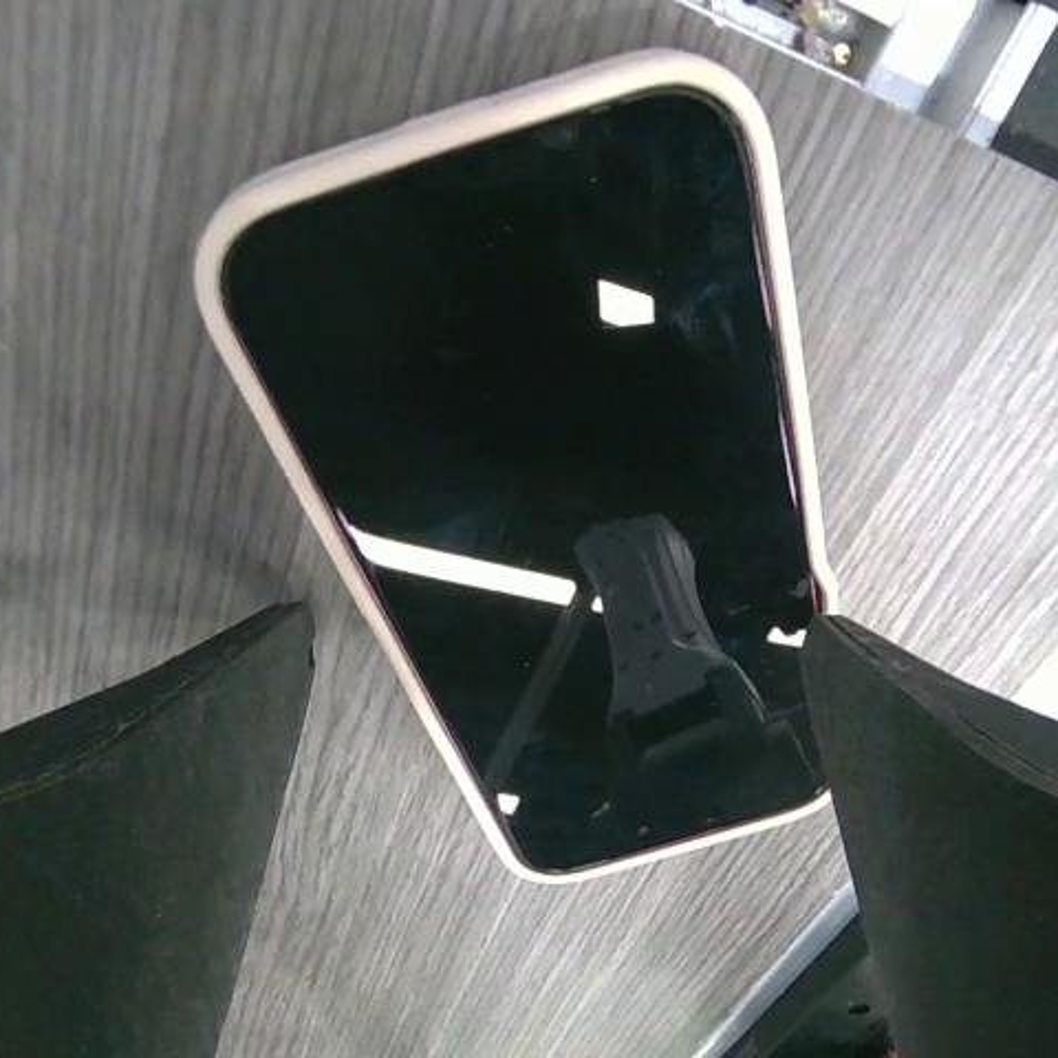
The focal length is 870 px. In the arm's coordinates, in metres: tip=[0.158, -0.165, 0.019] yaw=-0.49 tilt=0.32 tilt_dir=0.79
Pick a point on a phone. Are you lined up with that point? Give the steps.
Phone: pixel (501, 318)
Going straight down, the gripper lands at: (553, 630)
Gap right in the picture ≈ -0.006 m
Gap up in the picture ≈ 0.057 m
Picture right, in the arm's axes = (cos(yaw), sin(yaw)) = (cos(-0.49), sin(-0.49)) = (0.882, -0.471)
Picture up, in the arm's axes = (-sin(yaw), cos(yaw)) = (0.471, 0.882)
Move = gap right × picture right + gap up × picture up = -0.006 × (0.882, -0.471) + 0.057 × (0.471, 0.882) = (0.022, 0.053) m
New position = tip + move = (0.158, -0.165) + (0.022, 0.053) = (0.180, -0.112) m
Length of the move = √(0.022² + 0.053²) = 0.057 m
Lined up (within 0.02 m)? 0.057 ≥ 0.02, so no
